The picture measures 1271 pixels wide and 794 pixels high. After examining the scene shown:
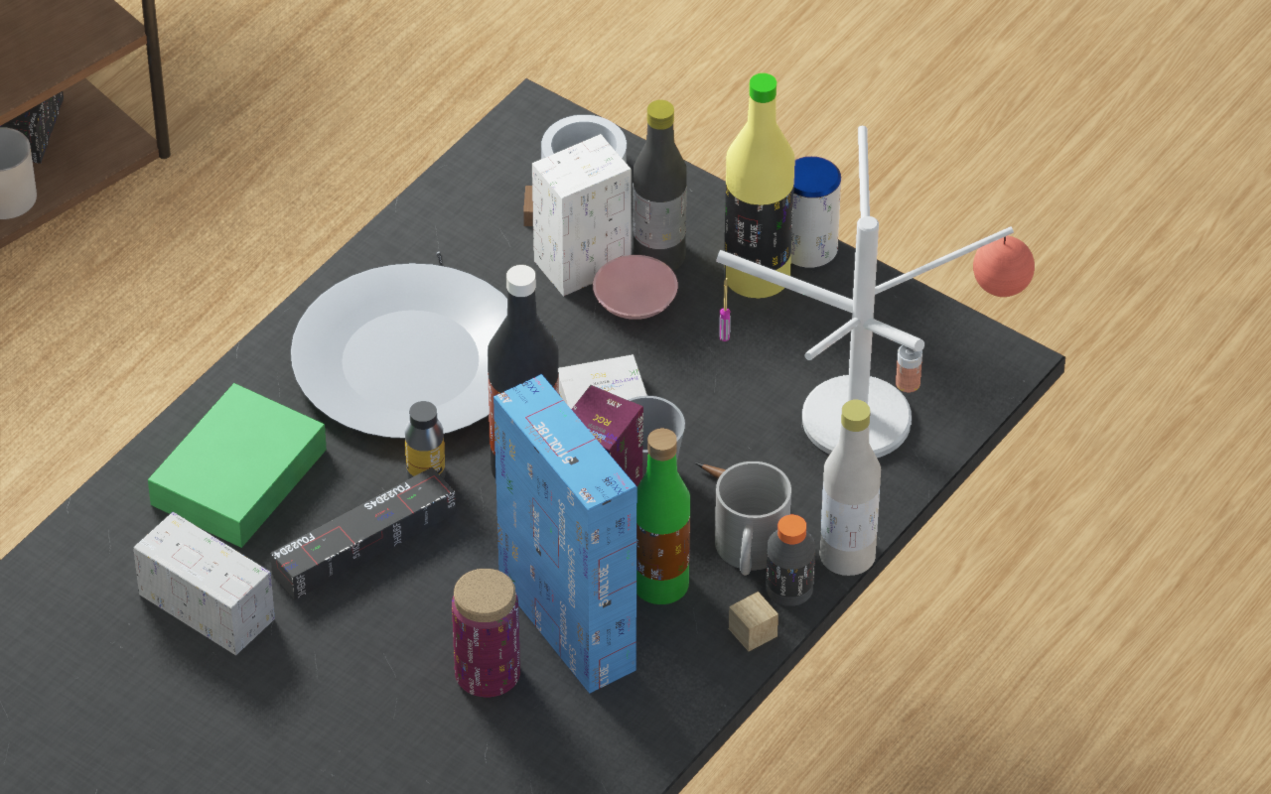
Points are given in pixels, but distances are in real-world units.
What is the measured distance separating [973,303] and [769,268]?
1088 mm

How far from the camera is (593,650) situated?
4653 millimetres

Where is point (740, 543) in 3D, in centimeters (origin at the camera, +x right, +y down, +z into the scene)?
(11.2, 15.6, 478.7)

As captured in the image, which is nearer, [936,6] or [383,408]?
[383,408]

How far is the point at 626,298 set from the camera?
5.082 m

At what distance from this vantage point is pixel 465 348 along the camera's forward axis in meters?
5.028

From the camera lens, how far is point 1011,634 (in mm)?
5706

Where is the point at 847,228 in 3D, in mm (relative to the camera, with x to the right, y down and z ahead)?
(293, -232, 6193)

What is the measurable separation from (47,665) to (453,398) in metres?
0.563

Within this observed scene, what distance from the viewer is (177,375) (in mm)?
6004

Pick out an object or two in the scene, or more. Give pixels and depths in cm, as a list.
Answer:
- screwdriver [725, 319]: 490.4 cm
- bottle [660, 191]: 501.5 cm

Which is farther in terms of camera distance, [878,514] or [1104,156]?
[1104,156]

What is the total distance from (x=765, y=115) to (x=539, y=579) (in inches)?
23.43

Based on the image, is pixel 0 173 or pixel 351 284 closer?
pixel 351 284

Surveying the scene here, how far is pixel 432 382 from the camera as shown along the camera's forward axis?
4.993m

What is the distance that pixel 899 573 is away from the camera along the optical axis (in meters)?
5.774

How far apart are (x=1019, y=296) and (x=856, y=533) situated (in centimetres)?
140.5

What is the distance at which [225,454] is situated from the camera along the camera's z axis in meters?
4.870
